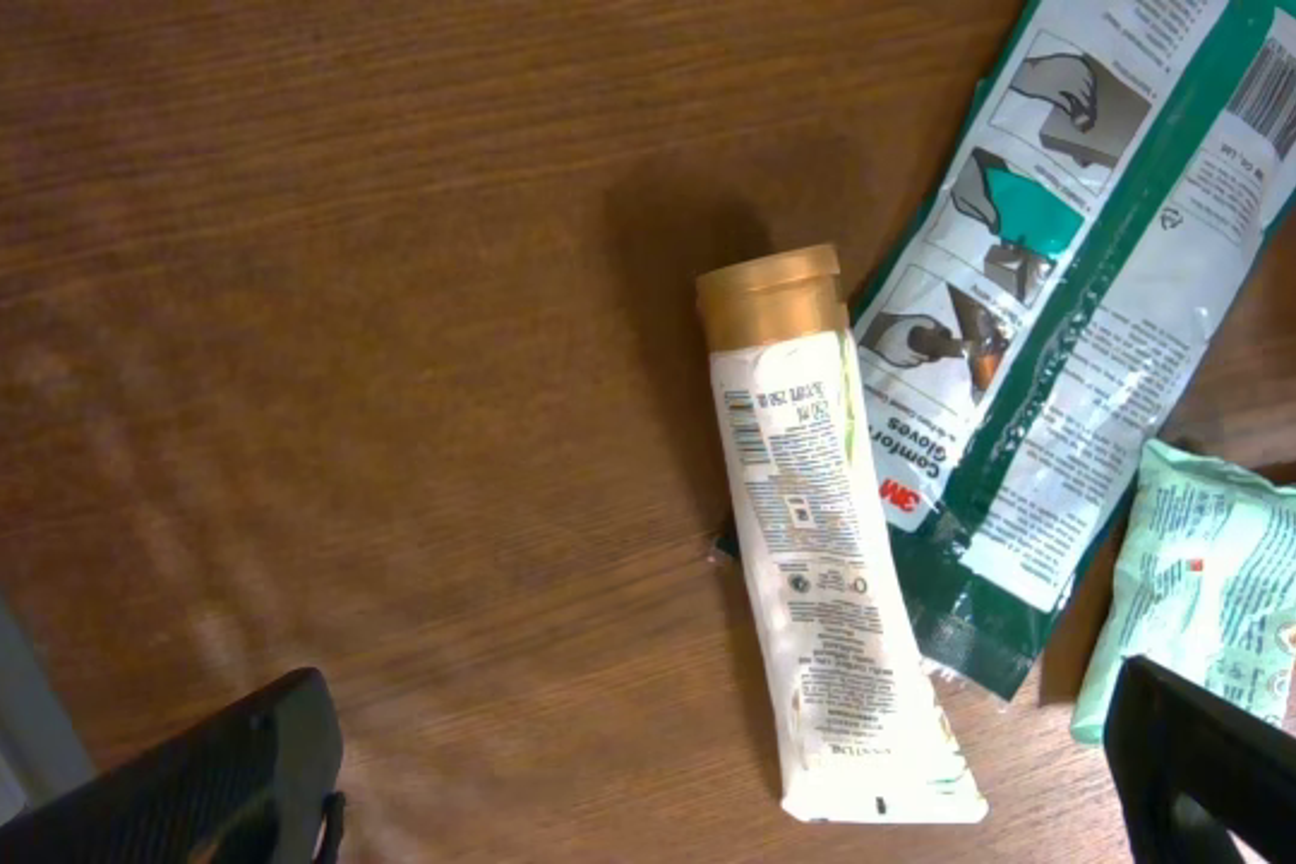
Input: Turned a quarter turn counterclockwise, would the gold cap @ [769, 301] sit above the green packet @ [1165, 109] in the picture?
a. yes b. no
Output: b. no
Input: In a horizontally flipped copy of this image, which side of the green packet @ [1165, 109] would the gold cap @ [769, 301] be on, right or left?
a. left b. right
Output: b. right
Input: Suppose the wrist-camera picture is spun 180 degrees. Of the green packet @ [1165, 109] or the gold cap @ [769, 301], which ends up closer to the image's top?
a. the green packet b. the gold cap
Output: b. the gold cap
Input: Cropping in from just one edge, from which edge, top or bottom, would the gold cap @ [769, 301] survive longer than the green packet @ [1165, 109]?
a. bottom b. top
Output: b. top
